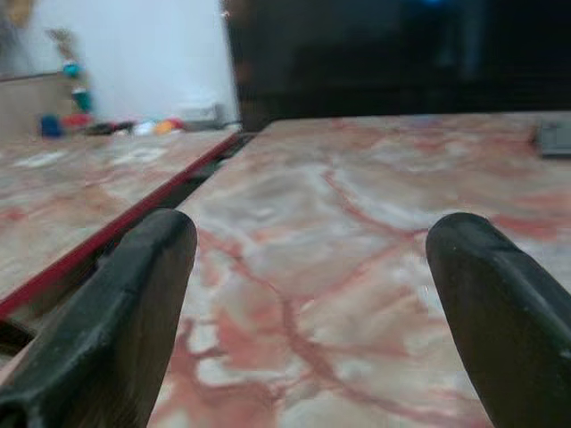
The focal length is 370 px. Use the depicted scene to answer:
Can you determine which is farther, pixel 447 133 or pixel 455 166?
pixel 447 133

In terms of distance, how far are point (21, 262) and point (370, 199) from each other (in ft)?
1.40

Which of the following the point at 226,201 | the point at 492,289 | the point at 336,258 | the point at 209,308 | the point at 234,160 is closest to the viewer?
the point at 492,289

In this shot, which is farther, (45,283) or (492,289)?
(45,283)

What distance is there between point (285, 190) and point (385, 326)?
0.28 meters

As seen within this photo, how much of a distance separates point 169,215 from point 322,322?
0.679 ft

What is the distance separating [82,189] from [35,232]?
0.15 m

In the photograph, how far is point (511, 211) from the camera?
0.39 m

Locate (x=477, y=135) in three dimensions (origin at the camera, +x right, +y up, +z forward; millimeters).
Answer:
(352, 142, 647)

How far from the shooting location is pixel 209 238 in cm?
40.4

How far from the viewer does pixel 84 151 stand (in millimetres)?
893

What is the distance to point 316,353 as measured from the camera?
24.9cm

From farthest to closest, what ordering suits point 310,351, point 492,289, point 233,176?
point 233,176
point 310,351
point 492,289

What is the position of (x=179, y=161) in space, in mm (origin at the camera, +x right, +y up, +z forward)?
(-214, 105, 725)

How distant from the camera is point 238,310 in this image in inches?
11.61

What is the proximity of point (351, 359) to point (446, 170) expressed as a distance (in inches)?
14.47

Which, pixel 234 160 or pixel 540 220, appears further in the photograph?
pixel 234 160

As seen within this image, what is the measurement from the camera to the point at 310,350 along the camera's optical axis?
0.25 metres

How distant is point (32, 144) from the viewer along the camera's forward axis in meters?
1.03

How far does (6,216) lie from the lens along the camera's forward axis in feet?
1.83

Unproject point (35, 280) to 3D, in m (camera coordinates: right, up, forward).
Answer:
(-0.276, -0.074, 0.394)

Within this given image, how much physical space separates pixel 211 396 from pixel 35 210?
501 millimetres

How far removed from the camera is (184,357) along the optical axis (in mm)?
258
